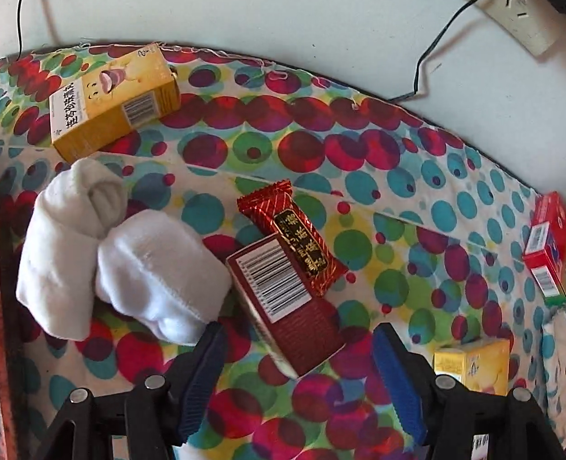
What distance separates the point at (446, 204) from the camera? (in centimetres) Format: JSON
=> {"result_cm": 18.7}
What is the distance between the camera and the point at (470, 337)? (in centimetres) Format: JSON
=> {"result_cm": 16.0}
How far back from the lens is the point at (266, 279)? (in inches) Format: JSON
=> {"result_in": 4.7}
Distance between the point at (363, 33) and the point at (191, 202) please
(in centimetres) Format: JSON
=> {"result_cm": 16.9}
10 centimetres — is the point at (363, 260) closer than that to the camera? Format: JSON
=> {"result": false}
